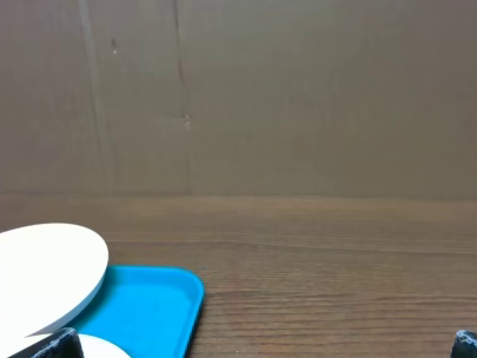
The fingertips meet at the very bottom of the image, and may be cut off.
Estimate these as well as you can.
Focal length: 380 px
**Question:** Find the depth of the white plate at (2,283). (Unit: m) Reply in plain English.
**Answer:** Around 0.402 meters.

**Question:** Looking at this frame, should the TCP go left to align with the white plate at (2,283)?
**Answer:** Yes.

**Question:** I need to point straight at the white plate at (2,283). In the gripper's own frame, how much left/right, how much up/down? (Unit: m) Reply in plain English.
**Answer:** You'd move 0.279 meters left and 0.166 meters down.

